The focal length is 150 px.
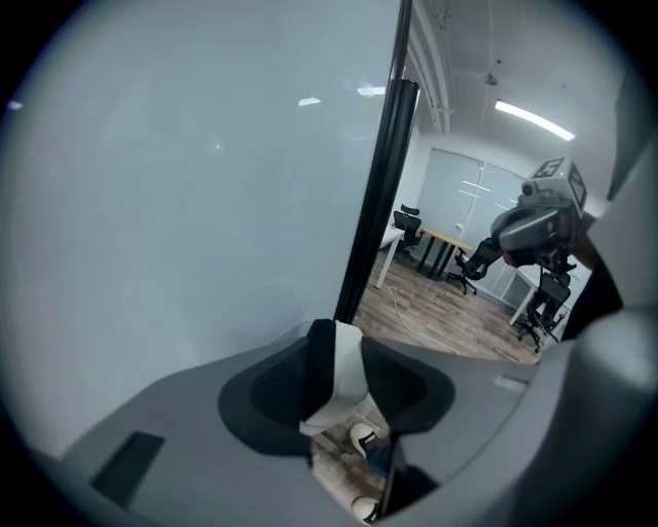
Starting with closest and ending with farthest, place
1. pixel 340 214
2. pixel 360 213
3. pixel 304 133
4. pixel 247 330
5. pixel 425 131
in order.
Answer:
pixel 304 133 → pixel 247 330 → pixel 340 214 → pixel 360 213 → pixel 425 131

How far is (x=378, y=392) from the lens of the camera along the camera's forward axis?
0.239 ft

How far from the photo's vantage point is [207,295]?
5.3cm

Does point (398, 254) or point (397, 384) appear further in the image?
point (398, 254)

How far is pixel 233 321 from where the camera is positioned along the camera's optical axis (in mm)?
68

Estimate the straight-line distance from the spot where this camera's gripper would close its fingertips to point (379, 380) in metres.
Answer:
0.043

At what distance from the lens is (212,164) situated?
37 mm

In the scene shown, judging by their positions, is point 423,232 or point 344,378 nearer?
point 344,378

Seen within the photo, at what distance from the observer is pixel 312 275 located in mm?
109

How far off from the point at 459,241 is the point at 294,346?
10.969ft

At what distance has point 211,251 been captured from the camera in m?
0.049

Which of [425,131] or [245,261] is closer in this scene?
[245,261]

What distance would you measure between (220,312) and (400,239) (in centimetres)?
326.7

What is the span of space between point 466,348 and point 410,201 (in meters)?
2.863

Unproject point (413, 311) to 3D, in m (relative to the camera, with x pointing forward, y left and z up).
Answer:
(1.642, -0.962, -0.574)

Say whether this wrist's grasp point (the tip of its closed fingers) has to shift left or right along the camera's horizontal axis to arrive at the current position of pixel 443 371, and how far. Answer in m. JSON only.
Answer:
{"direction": "right", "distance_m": 0.038}

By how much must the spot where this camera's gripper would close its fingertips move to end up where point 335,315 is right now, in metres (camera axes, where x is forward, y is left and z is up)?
(0.078, 0.002, -0.013)

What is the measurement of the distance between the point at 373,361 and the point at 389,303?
179.3cm

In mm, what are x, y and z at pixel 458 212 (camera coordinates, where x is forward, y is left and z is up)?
(2542, -2555, 1000)

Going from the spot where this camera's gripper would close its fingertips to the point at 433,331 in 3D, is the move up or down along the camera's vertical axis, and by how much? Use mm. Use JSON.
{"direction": "down", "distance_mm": 693}

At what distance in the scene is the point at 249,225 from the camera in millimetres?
57

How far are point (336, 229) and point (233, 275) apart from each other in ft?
0.241

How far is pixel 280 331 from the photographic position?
0.105 meters

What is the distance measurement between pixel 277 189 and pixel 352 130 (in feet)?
0.205

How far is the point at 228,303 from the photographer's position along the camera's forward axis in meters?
0.063

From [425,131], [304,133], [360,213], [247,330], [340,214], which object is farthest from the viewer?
[425,131]

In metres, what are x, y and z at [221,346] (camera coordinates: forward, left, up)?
(0.066, 0.058, -0.045)
